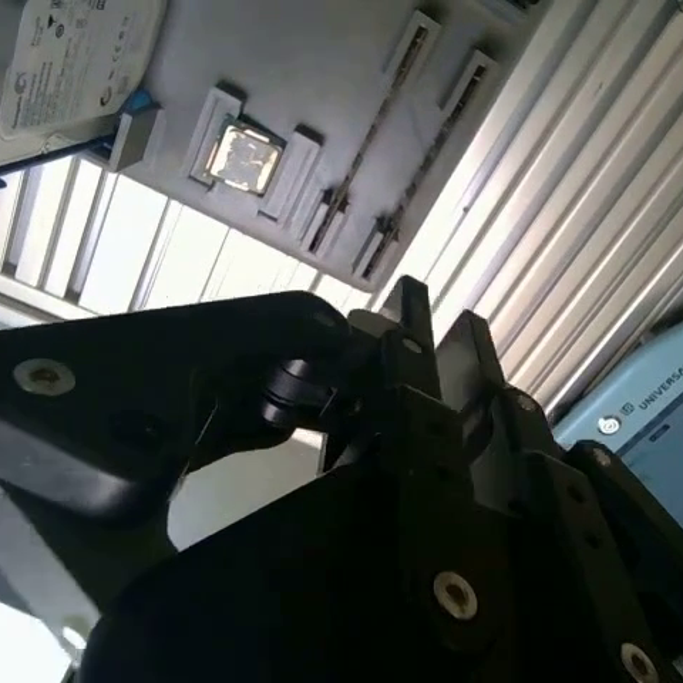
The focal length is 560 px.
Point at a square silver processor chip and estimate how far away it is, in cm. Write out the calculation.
Position in the image: (244, 155)
Edges: (215, 146), (273, 170)
Size in the image = √((273 - 215)² + (170 - 146)²) = 63 px
Physical size ≈ 3.3 cm
Depth = focal length · physical size / size in the image = 560 · 3.3 / 63 = 29.3 cm
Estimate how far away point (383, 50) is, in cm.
30.0
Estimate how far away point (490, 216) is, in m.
0.359
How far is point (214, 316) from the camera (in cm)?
9.6
